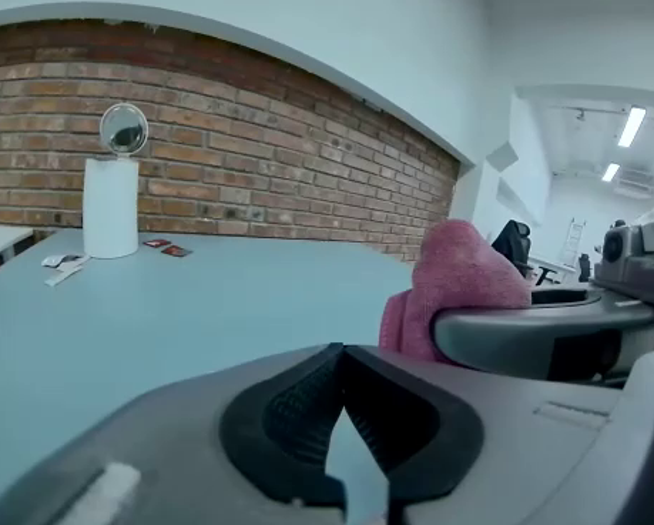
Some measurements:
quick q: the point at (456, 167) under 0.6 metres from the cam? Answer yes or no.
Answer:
No.
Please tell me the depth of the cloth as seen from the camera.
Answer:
Roughly 0.097 metres.
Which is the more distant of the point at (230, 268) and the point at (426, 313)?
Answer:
The point at (230, 268).
